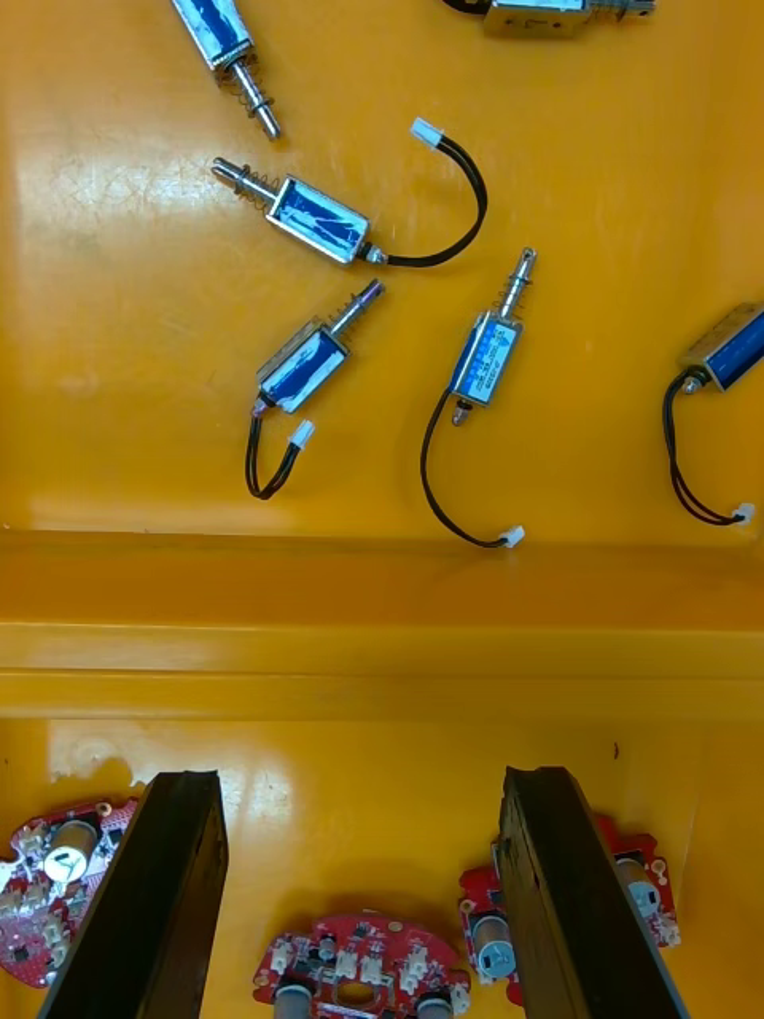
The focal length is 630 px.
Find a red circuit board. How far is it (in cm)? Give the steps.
Pixel: (393, 964)
Opposite edges: (260, 965), (457, 965)
Apparent span = 457 - 260 = 197 px
True span ≈ 8.5 cm
Depth = focal length · true span / apparent span = 630 · 8.5 / 197 = 27.2 cm
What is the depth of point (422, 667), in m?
0.177
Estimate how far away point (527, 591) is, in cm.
19.9
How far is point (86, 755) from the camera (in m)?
0.250
